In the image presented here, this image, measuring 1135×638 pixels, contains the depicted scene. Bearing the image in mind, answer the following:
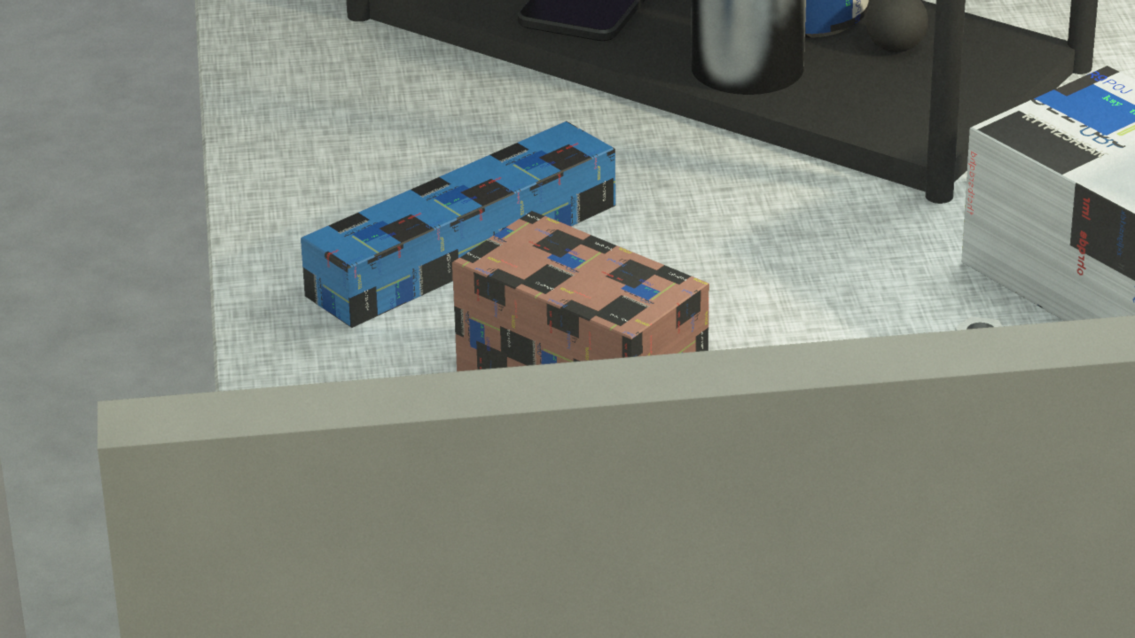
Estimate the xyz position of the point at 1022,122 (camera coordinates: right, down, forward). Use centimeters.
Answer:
(26.0, -11.2, 177.0)

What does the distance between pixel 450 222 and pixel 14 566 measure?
44.28 inches

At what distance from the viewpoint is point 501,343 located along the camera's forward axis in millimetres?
1684

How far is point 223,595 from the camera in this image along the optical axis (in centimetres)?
77.0

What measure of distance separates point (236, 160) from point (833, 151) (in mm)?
370

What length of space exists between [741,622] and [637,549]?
3.8 centimetres

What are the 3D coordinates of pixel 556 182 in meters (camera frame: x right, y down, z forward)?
(-0.007, -0.080, 1.832)

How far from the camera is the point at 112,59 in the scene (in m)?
3.78

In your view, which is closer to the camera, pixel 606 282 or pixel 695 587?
pixel 695 587

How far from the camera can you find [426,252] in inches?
70.19

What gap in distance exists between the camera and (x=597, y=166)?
1850 millimetres

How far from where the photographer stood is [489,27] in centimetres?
203.4

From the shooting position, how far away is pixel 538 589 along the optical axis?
781 millimetres

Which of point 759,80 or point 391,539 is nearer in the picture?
point 391,539

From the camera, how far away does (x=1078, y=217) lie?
67.78 inches

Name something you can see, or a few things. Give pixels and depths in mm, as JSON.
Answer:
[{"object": "box", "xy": [569, 300], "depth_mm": 1645}]

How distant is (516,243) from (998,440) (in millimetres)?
933
